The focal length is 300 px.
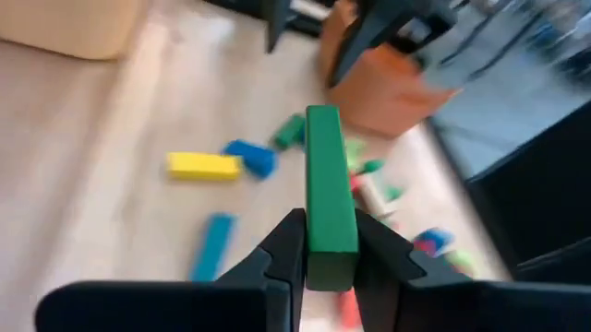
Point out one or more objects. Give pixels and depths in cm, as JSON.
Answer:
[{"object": "green bar", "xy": [323, 175], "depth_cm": 10.3}]

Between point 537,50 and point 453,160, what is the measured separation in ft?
15.662

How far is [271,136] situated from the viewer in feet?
1.379

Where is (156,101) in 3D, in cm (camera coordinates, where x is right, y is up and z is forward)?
(-17.7, 8.2, 37.4)

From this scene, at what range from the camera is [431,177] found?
516mm

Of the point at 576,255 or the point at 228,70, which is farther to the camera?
the point at 576,255

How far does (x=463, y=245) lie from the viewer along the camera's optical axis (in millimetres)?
440

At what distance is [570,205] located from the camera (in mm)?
1222

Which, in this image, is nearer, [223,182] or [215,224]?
[215,224]

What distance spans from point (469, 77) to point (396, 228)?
3.590 metres

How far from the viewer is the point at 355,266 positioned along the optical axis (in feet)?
0.280

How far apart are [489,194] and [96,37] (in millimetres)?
1739

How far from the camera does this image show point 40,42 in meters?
0.342

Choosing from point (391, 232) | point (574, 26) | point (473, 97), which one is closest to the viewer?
point (391, 232)

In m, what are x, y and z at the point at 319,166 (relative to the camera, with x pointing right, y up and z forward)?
(0.008, 0.000, 0.106)

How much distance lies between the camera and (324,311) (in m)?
0.298

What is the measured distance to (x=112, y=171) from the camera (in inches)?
11.68

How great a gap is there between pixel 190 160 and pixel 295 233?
0.886 ft
